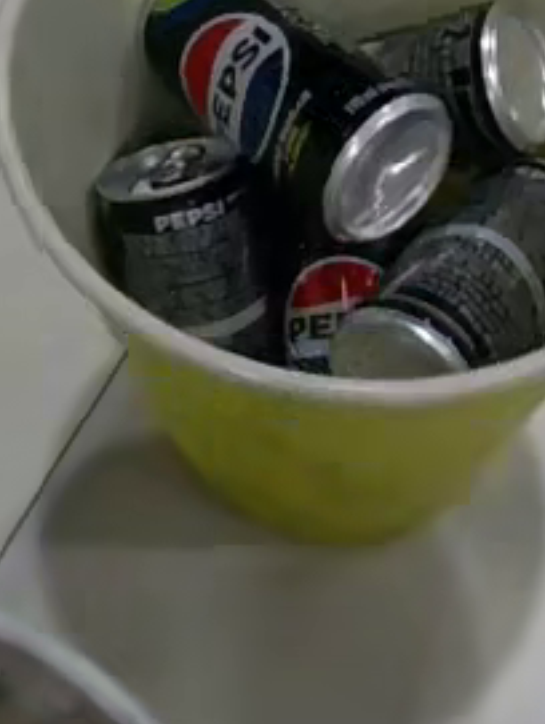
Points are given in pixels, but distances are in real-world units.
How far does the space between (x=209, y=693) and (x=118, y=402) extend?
142 mm

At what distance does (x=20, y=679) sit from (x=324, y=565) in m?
0.23

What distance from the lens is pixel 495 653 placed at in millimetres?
444

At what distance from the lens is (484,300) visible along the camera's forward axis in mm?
314

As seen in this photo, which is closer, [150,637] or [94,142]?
[94,142]

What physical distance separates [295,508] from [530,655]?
0.13m

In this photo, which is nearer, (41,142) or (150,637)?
(41,142)

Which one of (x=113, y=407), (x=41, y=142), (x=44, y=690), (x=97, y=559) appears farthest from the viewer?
(x=113, y=407)

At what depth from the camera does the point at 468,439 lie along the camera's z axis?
0.995 ft

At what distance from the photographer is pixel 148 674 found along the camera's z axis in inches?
17.45

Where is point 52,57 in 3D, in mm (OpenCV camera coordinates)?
(-66, -91, 327)

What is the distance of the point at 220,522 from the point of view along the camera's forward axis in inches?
18.55

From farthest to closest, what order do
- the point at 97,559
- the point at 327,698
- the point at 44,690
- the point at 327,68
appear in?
the point at 97,559 > the point at 327,698 > the point at 327,68 > the point at 44,690

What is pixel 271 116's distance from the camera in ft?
1.13

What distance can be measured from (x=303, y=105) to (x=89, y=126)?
72 mm

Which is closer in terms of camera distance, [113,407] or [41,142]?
[41,142]

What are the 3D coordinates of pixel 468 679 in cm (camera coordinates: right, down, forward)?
(8.4, 13.6, 43.9)

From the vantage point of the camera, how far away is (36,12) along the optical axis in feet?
1.02

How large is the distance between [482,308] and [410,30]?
0.12 m

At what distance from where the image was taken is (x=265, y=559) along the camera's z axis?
0.46 m

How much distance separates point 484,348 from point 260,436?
0.07 meters

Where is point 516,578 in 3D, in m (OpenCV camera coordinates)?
(0.109, 0.096, 0.457)

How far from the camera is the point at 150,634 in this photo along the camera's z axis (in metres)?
0.45
